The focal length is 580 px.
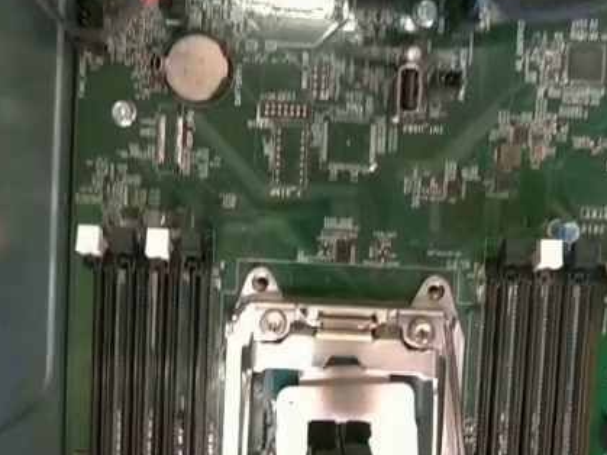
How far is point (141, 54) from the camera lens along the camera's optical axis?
18.3cm

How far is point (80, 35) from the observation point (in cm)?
16.5

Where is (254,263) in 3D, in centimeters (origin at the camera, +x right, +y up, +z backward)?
(-1.6, -1.1, -18.5)

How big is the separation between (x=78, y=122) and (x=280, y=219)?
0.236 ft

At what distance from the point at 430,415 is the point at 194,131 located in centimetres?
11.7

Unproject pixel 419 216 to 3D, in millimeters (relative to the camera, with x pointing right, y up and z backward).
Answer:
(37, 3, -183)

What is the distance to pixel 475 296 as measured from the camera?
0.602ft

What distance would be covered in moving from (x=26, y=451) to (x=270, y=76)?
5.32 inches

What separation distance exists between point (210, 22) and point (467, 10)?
0.266ft

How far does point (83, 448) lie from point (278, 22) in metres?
0.151

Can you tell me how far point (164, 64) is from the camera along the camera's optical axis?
177 mm

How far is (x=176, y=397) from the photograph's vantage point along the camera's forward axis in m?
0.186

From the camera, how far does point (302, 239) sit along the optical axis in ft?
0.605

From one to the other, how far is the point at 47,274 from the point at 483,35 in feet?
0.510

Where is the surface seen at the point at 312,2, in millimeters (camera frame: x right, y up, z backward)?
(3, 71, -181)

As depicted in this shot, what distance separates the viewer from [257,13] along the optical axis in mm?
182

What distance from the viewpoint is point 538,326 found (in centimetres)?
18.1

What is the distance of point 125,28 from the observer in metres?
0.183
